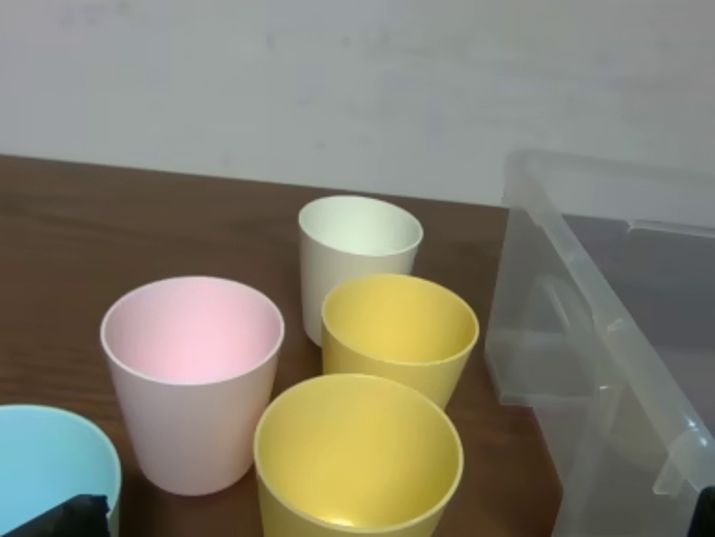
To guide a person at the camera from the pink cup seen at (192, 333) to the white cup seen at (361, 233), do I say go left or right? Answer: right
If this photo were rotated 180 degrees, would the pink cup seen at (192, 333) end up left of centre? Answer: no
